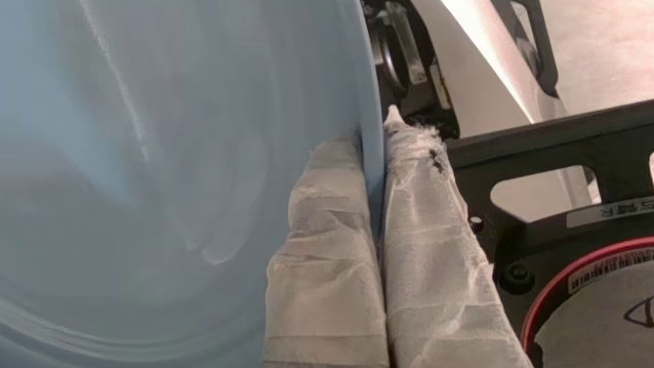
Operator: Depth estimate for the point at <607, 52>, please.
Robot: 104.2 cm
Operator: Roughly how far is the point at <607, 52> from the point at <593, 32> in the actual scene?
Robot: 4.1 cm
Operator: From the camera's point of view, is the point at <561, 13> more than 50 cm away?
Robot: yep
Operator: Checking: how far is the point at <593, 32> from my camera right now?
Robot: 103.2 cm
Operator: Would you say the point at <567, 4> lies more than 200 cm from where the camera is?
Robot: nope
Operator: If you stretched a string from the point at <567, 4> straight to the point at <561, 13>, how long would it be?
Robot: 1.6 cm
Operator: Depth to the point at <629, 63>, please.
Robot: 104.1 cm
